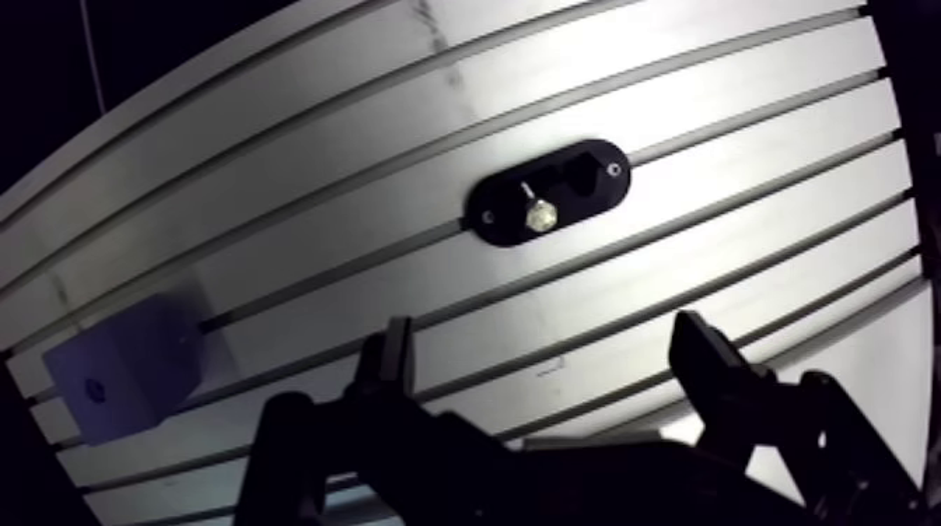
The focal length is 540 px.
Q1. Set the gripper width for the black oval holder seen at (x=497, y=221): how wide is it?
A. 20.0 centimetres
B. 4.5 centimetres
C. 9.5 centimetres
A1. B.

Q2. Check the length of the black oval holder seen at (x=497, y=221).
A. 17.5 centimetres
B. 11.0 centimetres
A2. B.

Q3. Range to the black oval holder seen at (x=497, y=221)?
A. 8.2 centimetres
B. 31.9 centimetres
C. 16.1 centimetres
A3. B.

